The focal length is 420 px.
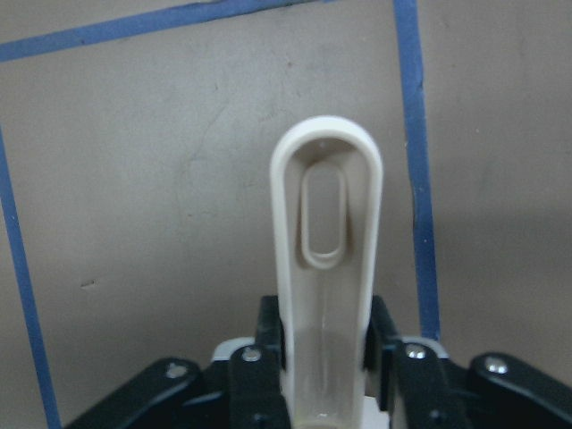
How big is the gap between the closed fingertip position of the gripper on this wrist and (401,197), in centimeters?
8.0

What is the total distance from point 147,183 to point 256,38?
97 millimetres

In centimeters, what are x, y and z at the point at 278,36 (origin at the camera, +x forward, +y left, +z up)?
(20.8, 0.7, 8.8)

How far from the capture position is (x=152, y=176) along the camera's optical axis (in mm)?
231

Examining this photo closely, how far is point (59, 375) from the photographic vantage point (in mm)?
262

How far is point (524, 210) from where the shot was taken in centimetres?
19.9

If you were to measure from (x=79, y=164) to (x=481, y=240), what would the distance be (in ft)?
0.724

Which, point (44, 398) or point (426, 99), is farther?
point (44, 398)

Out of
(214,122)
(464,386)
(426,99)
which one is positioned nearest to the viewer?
(464,386)

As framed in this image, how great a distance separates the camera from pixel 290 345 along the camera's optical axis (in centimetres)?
13.9

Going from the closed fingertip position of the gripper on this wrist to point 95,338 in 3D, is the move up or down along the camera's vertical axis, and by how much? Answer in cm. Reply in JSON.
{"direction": "down", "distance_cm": 3.7}

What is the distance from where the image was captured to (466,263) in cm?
20.7

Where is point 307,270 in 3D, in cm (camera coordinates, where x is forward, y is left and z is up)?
(14.8, -0.5, -2.0)

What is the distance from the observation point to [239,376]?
9.8 cm

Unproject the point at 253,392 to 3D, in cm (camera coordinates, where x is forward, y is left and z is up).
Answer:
(8.6, 0.8, -3.7)

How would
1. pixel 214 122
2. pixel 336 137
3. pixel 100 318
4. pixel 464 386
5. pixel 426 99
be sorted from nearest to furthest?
pixel 464 386 < pixel 336 137 < pixel 426 99 < pixel 214 122 < pixel 100 318

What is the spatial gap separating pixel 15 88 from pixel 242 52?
0.447 ft

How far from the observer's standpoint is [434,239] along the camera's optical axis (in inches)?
8.21

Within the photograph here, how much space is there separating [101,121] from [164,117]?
38 mm

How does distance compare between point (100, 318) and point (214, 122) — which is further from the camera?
point (100, 318)

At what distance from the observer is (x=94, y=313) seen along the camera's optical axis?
0.251 metres

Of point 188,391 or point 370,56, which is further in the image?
point 370,56

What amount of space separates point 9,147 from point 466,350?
28.0 centimetres

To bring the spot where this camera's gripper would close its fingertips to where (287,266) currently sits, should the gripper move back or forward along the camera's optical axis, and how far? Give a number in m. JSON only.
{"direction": "back", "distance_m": 0.026}

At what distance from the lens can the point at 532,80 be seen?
0.190 meters

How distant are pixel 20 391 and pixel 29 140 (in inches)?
6.40

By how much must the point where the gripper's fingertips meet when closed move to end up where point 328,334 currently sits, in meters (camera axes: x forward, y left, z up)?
(-0.003, -0.002, -0.007)
